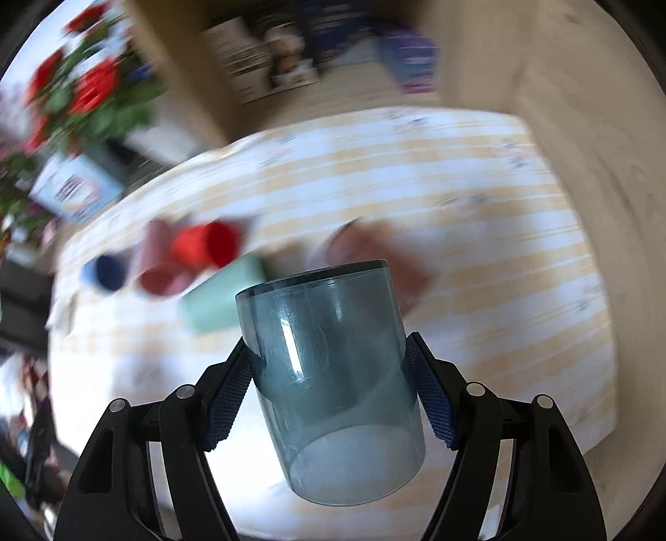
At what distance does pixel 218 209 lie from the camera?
1.140ft

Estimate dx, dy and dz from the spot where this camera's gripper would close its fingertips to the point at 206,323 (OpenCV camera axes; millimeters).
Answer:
(-129, 13, 118)

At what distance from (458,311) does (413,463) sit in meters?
0.201

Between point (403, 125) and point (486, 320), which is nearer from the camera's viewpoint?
point (486, 320)

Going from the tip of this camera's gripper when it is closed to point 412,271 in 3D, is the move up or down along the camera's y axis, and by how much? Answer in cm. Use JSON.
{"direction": "up", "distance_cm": 4.0}

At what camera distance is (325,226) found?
304 millimetres

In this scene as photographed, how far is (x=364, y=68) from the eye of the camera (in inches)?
17.83

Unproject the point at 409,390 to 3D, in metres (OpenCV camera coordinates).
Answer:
(0.031, 0.044, 0.089)

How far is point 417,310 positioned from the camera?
0.254 meters

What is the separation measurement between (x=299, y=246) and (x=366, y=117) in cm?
24.7

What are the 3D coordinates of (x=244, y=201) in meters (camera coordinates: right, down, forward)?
(-0.118, -0.107, 0.342)

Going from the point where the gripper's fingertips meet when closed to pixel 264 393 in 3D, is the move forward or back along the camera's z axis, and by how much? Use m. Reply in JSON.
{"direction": "back", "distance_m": 0.040}

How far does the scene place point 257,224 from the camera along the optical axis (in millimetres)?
324

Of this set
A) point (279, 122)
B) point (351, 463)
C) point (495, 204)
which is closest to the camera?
point (351, 463)

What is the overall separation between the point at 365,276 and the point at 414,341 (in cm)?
3.6

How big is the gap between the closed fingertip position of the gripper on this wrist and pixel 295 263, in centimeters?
17.8

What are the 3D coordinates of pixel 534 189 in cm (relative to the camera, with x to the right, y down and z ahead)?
(29.9, -12.6, 26.9)

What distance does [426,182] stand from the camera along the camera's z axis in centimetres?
30.0

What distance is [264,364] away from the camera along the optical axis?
88 millimetres

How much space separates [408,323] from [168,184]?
0.461 metres

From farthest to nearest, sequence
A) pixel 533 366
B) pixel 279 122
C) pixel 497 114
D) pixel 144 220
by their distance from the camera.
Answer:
pixel 279 122, pixel 144 220, pixel 497 114, pixel 533 366

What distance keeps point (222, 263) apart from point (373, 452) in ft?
0.868

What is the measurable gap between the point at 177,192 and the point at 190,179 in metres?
0.034

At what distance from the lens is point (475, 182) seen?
288 mm

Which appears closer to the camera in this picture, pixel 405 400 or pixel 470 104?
pixel 405 400

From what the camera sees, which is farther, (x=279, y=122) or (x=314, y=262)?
(x=279, y=122)

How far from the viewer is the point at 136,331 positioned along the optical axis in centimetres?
31.3
